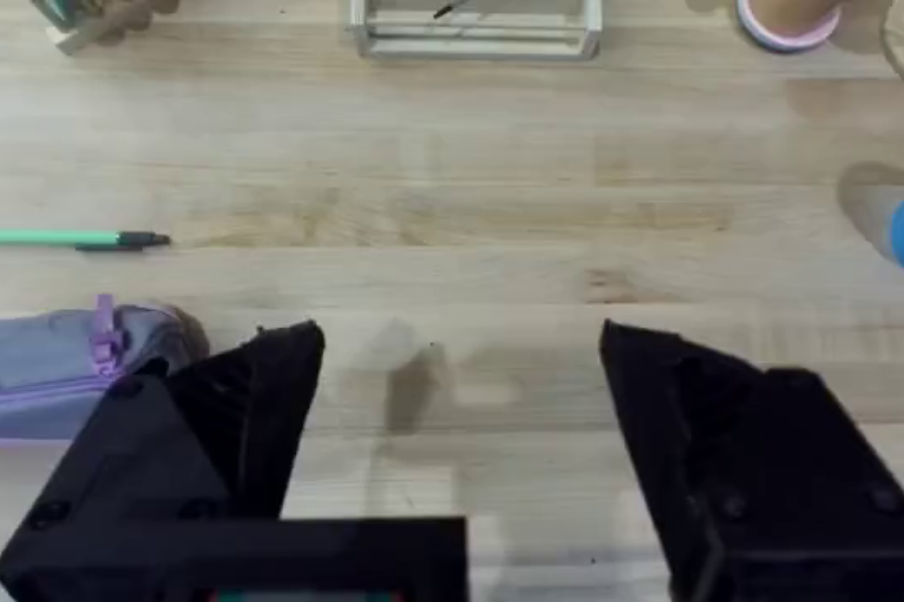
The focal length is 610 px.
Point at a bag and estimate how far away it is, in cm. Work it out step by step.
Pixel: (12, 375)
Edges: (38, 316), (64, 439)
Span in the image = √((64 - 38)² + (439 - 316)²) = 126 px
Physical span ≈ 7.7 cm
Depth = focal length × physical span / span in the image = 610 × 7.7 / 126 = 37.3 cm
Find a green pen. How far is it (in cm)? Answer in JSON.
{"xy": [79, 239], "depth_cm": 43.7}
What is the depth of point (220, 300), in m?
0.439
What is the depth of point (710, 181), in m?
0.471
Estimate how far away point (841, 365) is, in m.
0.449
